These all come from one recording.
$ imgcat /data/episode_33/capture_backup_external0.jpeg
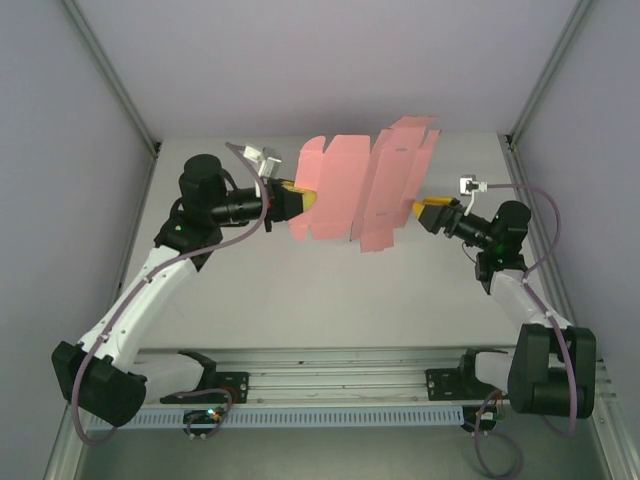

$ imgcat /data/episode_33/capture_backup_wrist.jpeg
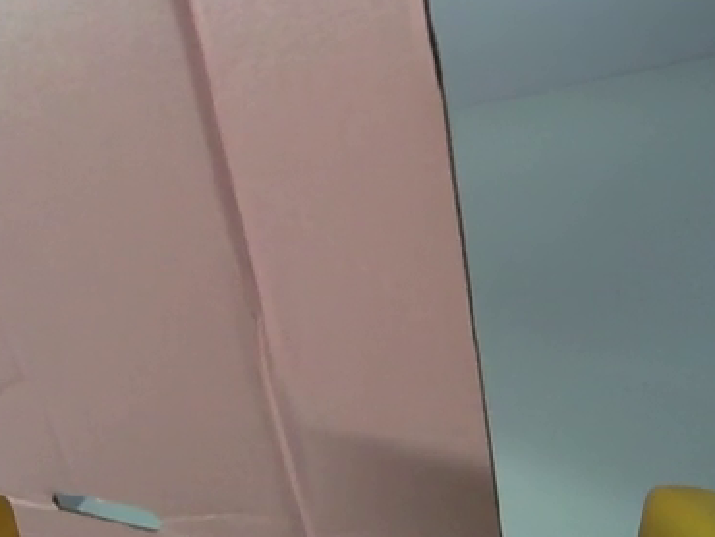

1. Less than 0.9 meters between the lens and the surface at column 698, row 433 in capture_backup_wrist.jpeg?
yes
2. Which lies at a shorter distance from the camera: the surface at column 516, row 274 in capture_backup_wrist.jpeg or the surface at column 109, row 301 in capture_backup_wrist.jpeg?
surface at column 109, row 301 in capture_backup_wrist.jpeg
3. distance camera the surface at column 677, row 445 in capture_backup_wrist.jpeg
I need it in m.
0.368
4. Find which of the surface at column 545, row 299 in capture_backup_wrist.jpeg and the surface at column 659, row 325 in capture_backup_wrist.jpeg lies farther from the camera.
surface at column 545, row 299 in capture_backup_wrist.jpeg
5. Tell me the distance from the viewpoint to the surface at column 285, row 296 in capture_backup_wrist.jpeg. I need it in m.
0.107
